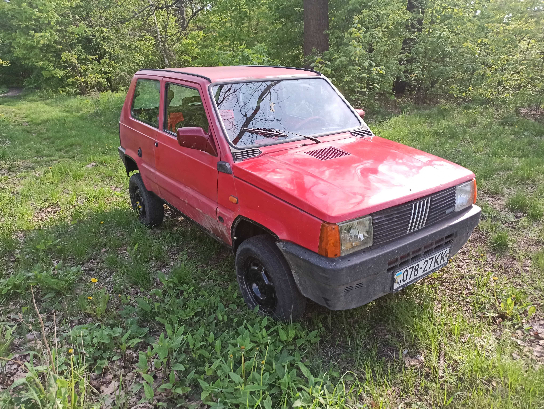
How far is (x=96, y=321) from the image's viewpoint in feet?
10.0

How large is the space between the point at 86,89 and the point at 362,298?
19.3 m

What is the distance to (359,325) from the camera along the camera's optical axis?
2.88 metres

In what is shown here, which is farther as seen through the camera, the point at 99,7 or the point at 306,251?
the point at 99,7

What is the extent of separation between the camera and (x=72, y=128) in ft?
34.8

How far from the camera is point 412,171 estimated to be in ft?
9.16

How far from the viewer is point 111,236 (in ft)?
14.2

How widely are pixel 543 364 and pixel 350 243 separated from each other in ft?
5.03

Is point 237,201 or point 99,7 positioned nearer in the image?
point 237,201

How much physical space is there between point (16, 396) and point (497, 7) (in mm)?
10575

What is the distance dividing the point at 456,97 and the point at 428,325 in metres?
9.97

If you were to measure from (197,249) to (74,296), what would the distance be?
129 cm

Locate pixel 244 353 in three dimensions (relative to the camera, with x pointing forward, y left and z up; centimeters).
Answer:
(249, 18, -101)

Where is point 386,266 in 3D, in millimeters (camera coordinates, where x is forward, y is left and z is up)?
(2402, -748, -408)

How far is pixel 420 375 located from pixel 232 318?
56.0 inches

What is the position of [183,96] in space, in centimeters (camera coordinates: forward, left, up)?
(359, 87, 106)

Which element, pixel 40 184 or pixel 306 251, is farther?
pixel 40 184

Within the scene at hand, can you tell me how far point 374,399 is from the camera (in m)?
2.21

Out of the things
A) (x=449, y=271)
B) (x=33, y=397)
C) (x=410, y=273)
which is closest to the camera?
(x=33, y=397)

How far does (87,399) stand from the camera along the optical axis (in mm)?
2268

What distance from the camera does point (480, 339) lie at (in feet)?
8.78

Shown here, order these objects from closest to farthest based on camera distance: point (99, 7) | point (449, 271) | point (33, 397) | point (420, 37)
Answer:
point (33, 397), point (449, 271), point (420, 37), point (99, 7)

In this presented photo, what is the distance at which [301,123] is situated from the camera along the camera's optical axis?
134 inches
